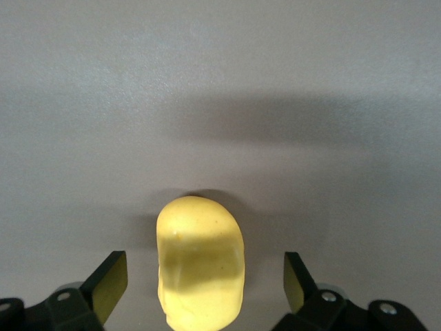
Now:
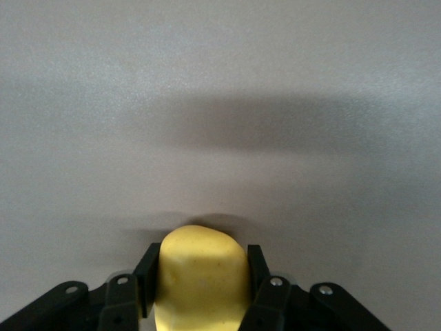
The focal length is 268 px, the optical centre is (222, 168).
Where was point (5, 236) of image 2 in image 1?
[15, 219]
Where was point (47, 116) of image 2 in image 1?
[48, 113]
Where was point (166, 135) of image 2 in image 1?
[149, 127]
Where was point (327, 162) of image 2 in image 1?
[289, 147]
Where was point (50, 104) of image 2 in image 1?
[50, 103]
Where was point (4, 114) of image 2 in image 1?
[12, 113]
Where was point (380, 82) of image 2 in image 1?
[330, 77]
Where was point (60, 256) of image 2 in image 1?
[62, 235]
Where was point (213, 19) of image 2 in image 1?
[185, 28]
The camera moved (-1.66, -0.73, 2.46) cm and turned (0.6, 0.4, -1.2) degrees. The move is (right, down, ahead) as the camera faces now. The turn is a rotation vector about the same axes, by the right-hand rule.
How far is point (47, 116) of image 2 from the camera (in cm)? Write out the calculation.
Match in image 1: (48, 113)
Lens distortion: small
With the camera's turn undone = (48, 113) rotated by (-0.6, -0.4, 1.2) degrees = (47, 112)
Disparity in y = 112 − 116 = -4 px, too small to triangulate
Estimated depth ≈ 14.5 cm
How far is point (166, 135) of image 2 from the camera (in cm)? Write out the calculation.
Match in image 1: (149, 127)
Lens distortion: small
With the camera's turn undone = (149, 127) rotated by (-0.6, -0.4, 1.2) degrees = (148, 128)
Disparity in x = 148 − 166 = -18 px
Pixels from centre = 148 − 222 = -74 px
Depth = (focal length × move right − pixels from centre × move ahead) / disparity = (268 × (-1.66) − (-74) × 2.46) / (-18) = (-444.88 − (-182.04)) / (-18) = -262.84 / (-18) = 14.6 cm
